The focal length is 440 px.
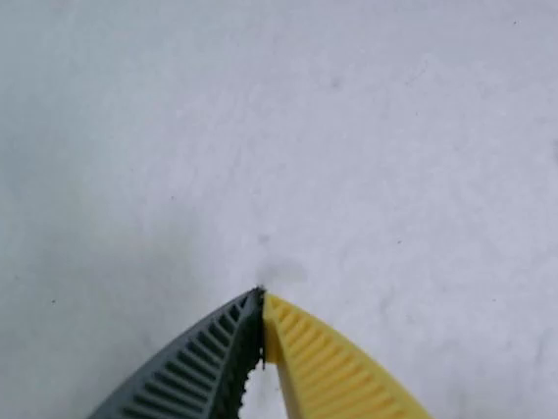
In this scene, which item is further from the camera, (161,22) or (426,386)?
(161,22)

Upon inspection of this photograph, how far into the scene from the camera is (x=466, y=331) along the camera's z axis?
6.96 inches

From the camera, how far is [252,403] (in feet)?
0.539

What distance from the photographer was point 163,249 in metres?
0.185

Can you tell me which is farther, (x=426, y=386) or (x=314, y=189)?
(x=314, y=189)

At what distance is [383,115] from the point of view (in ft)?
0.704

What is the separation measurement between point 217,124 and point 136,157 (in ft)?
0.130

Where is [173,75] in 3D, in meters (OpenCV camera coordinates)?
(-0.052, -0.065, 0.219)

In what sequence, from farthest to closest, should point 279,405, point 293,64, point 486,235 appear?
point 293,64
point 486,235
point 279,405

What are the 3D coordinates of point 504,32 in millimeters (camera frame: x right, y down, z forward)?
(120, -94, 237)

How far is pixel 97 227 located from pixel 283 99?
10.3 cm

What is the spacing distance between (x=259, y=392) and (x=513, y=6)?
23.9 centimetres

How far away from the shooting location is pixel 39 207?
0.626 feet

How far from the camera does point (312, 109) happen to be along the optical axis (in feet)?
0.704

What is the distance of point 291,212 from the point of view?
0.194 meters

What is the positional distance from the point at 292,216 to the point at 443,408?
9.6 cm

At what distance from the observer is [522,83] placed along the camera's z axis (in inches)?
8.84

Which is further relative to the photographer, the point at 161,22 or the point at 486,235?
the point at 161,22

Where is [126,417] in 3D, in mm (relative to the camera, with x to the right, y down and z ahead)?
(-29, 39, 83)

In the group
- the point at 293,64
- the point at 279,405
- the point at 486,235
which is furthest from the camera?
the point at 293,64

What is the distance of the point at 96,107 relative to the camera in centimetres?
21.1

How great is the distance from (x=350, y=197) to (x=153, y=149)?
92mm

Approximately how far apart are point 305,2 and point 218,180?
0.113 m
